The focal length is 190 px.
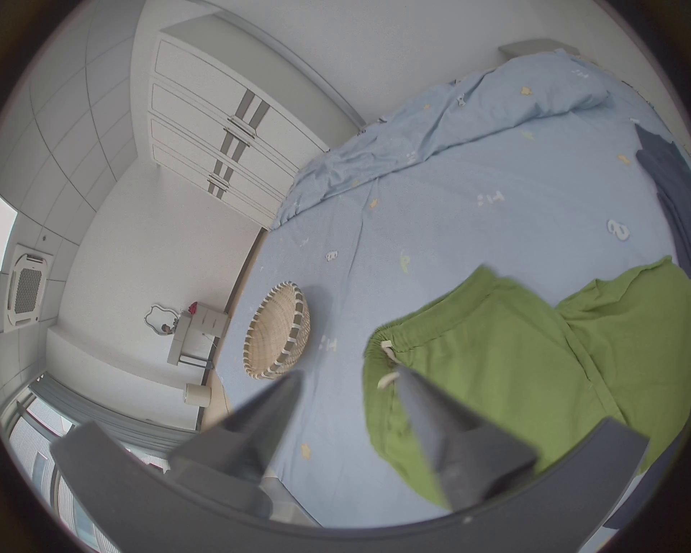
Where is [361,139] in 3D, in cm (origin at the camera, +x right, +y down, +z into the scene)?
(7.6, -61.2, 71.6)

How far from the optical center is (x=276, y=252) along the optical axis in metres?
0.90

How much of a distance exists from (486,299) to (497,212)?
163 millimetres

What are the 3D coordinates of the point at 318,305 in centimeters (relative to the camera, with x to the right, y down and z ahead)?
(-6.6, 7.2, 46.7)

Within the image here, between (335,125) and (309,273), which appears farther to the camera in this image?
(335,125)

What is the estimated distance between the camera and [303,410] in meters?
0.35

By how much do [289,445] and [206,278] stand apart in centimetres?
296.0

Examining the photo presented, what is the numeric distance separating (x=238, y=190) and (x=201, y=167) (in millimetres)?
453

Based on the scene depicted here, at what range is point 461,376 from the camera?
0.17 meters

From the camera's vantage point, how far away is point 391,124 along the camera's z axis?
54.0cm

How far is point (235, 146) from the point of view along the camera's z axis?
1.12 metres

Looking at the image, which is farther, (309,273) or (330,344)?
(309,273)

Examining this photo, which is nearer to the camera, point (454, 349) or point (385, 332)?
point (454, 349)

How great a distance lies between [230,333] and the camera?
88.1 centimetres

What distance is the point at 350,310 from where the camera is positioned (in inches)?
15.35

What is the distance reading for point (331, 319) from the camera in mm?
414

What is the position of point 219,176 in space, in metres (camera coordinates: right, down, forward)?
(-1.210, -0.974, 1.467)

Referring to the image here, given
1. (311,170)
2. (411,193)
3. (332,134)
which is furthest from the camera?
(332,134)

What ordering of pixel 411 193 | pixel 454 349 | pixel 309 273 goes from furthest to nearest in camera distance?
pixel 309 273 → pixel 411 193 → pixel 454 349

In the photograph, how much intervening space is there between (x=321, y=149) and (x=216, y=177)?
1191 millimetres

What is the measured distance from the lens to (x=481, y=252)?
24.9 centimetres

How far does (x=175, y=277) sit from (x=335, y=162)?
285.1 centimetres

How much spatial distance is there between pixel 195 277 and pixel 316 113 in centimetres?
269.7
